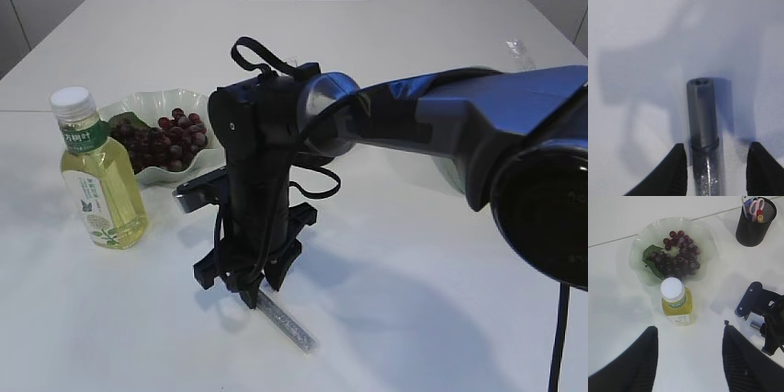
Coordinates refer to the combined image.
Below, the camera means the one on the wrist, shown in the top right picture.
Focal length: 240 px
Prompt: Estimate how far from the lens the glitter glue tube at (705, 158) is.
1: 10.7 cm
2: 16.5 cm
Response: 1: 10.7 cm

Prompt: How far must I translate sideways so my jaws align with the glitter glue tube at (705, 158), in cm?
Response: left: 0.5 cm

